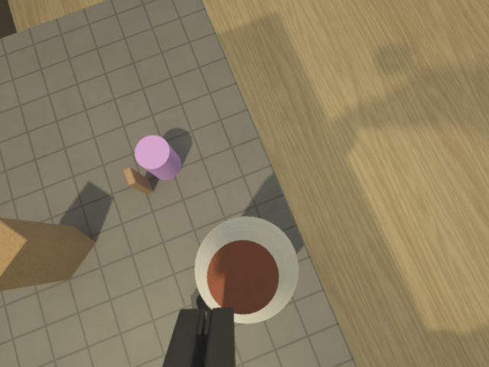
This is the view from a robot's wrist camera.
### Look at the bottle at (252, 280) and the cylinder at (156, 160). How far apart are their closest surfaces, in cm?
8 cm

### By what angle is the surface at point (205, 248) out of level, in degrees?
65 deg

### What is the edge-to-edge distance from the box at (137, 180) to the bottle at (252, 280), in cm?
9 cm

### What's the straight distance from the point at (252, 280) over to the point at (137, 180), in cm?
19 cm

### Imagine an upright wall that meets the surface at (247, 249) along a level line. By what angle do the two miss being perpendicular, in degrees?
0 deg

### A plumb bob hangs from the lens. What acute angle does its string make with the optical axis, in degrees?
11 deg

